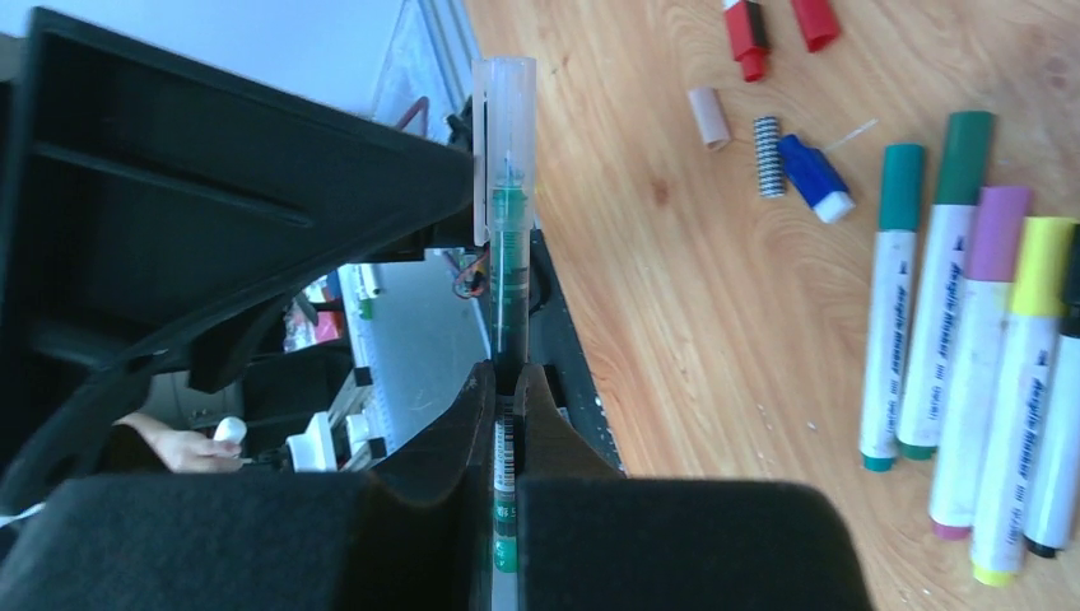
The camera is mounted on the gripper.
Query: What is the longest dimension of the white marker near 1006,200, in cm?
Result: 12.1 cm.
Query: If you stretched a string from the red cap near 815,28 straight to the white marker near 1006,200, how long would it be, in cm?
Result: 9.8 cm.
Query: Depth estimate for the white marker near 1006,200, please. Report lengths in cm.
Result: 17.1 cm.
